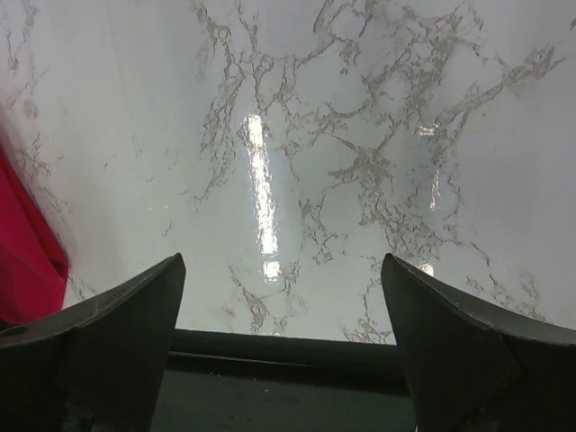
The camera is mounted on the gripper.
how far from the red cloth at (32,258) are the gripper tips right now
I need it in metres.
The gap is 0.211 metres.
